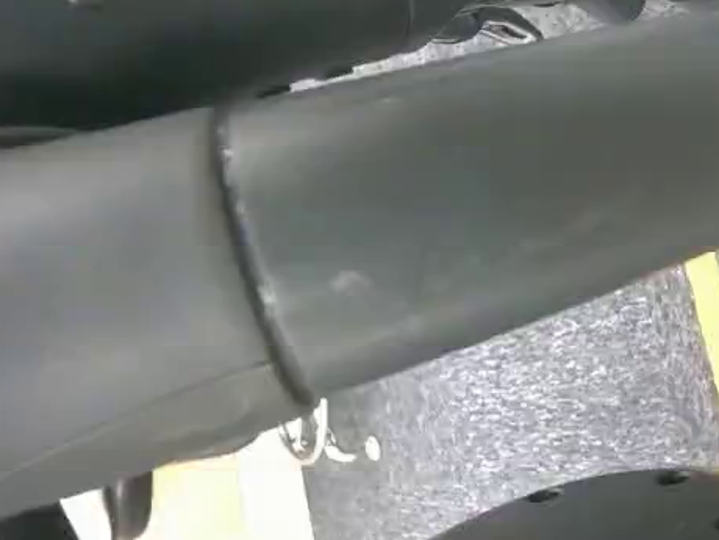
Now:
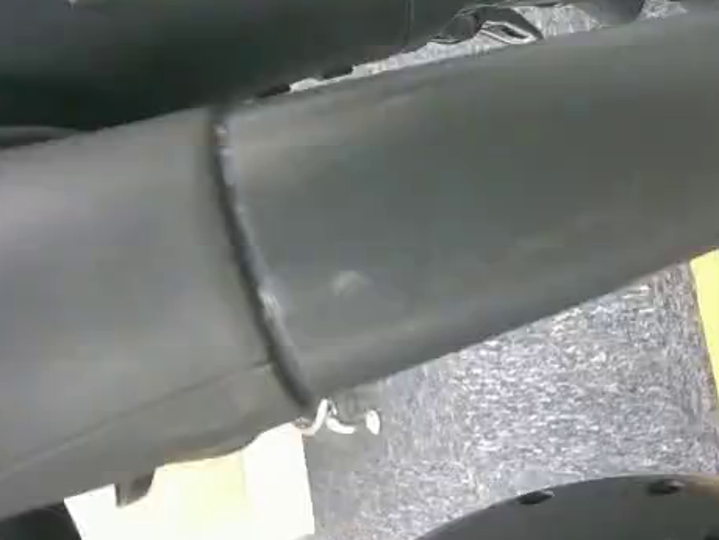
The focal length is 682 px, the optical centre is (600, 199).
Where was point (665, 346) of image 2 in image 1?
[665, 356]
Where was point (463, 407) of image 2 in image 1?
[464, 429]
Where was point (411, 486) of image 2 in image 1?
[414, 512]
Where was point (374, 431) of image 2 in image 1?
[374, 458]
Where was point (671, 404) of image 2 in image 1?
[673, 415]
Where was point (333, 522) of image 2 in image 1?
out of view
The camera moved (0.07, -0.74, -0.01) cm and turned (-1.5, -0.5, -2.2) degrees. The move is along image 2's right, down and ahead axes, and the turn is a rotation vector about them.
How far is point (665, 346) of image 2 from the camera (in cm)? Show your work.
Same point in image 1: (665, 356)
Lens distortion: small
Corrected for the turn = (665, 356) rotated by (1.5, 0.5, 2.2) degrees = (665, 340)
Shift in y = 340 - 346 = -6 px, too small to triangulate
Estimated depth ≈ 83.4 cm
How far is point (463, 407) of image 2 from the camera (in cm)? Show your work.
Same point in image 1: (464, 429)
Lens distortion: small
Corrected for the turn = (464, 429) rotated by (1.5, 0.5, 2.2) degrees = (463, 404)
Shift in y = 404 - 407 = -3 px, too small to triangulate
Estimated depth ≈ 114.4 cm
